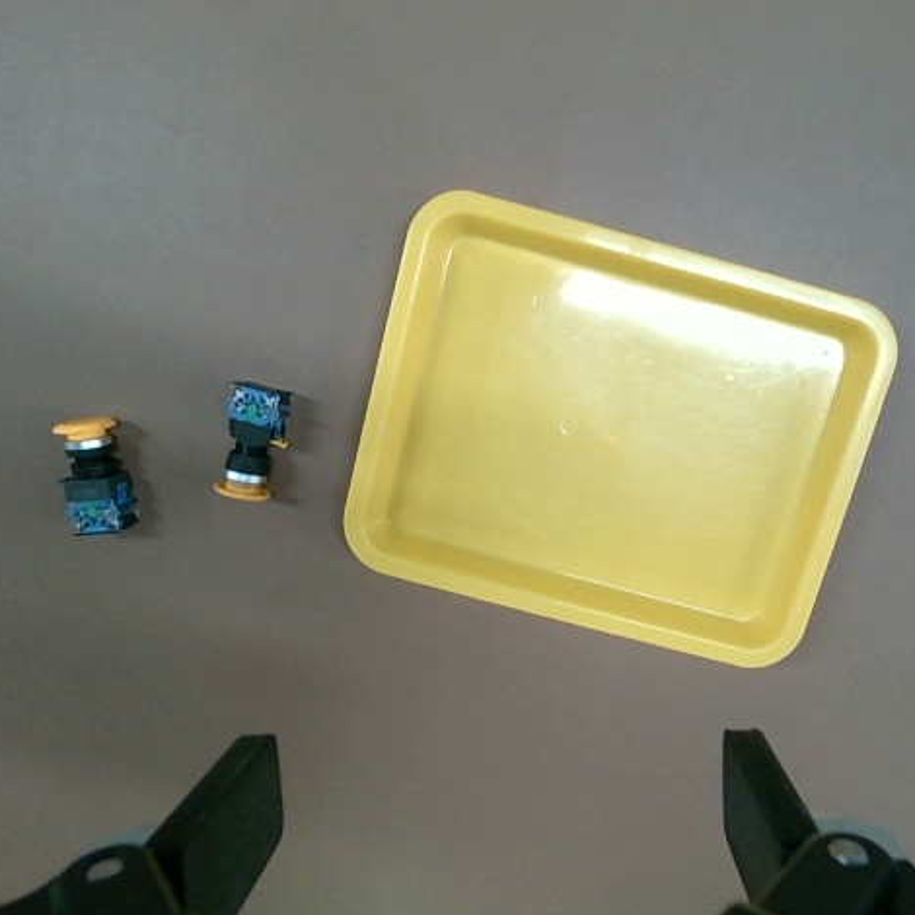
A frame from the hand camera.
> Should the end effector go left or right so it's aligned with the yellow tray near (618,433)?
Right, as far as I can tell.
> How much more forward travel do the fingers need to be level with the yellow tray? No need to be exact.
About 0.38 m along the axis.
